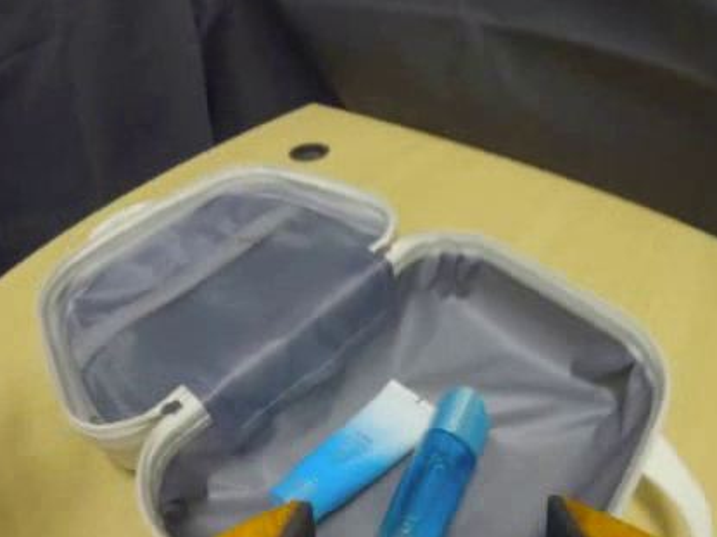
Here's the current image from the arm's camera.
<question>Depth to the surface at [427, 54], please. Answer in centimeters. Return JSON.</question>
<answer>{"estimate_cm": 67.9}</answer>
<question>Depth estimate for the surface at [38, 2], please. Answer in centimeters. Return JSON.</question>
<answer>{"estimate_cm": 69.2}</answer>
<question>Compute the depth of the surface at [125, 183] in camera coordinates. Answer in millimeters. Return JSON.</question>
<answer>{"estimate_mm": 883}</answer>
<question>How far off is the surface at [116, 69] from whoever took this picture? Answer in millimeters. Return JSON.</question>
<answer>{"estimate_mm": 757}</answer>
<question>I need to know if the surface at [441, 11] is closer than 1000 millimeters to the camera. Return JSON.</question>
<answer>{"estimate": true}</answer>
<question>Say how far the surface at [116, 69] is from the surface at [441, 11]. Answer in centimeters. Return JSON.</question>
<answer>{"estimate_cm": 47.7}</answer>
